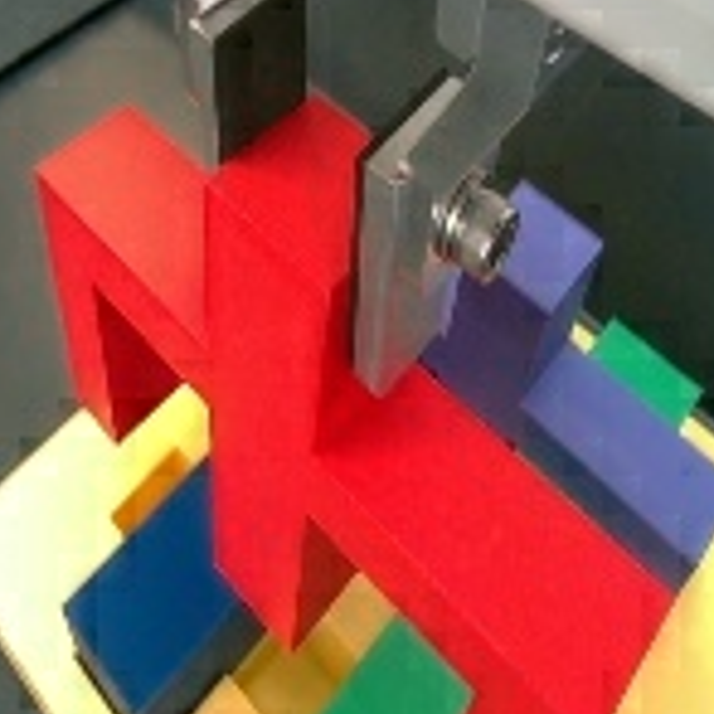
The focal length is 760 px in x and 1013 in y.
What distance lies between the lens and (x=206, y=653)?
221 millimetres

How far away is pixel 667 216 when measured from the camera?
367mm

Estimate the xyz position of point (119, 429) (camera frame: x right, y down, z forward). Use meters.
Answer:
(-0.073, 0.017, 0.225)

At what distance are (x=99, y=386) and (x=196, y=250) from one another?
0.060 meters

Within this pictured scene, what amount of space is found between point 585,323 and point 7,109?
0.342 meters

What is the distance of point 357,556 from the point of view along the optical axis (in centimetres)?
15.4

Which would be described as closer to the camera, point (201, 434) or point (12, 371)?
point (201, 434)

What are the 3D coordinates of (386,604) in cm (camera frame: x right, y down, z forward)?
(1.0, 6.4, 25.7)

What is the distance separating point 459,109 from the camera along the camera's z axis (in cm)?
11.7

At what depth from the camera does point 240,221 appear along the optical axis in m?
0.135

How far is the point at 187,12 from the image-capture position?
131 mm

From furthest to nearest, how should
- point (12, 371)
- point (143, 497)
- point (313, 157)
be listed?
point (12, 371)
point (143, 497)
point (313, 157)

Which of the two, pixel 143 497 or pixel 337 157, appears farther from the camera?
pixel 143 497

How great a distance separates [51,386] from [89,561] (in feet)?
0.391

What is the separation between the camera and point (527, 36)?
0.107 meters

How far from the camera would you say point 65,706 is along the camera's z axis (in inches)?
8.96

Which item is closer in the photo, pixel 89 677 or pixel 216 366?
pixel 216 366

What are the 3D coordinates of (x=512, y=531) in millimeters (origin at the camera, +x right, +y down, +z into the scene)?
(29, 25, 147)

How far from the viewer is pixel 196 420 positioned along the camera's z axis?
0.286 m

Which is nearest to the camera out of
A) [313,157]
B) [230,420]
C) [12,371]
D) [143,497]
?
[313,157]

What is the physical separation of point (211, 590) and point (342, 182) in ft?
0.397

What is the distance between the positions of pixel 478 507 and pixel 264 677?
0.129 meters

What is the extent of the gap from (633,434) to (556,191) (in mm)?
172
